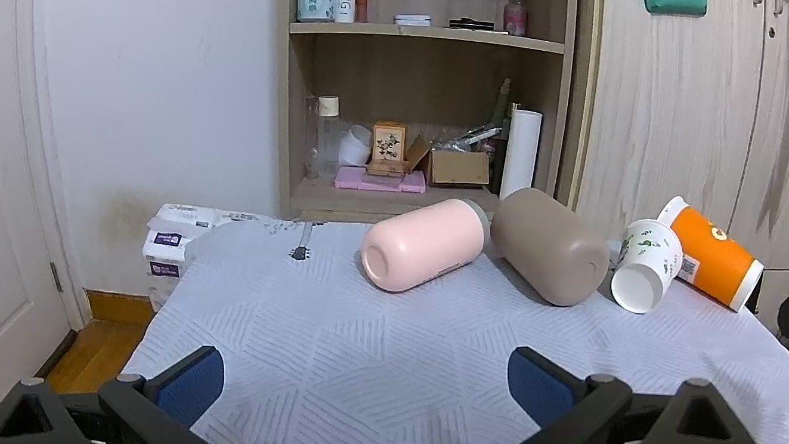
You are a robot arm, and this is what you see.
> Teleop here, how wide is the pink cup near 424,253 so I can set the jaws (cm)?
6.0 cm
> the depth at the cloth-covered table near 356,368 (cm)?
28.6 cm
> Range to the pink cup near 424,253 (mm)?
360 mm
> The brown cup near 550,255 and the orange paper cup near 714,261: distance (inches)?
8.5 in
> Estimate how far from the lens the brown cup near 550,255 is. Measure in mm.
339 mm
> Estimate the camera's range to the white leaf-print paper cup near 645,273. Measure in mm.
335 mm
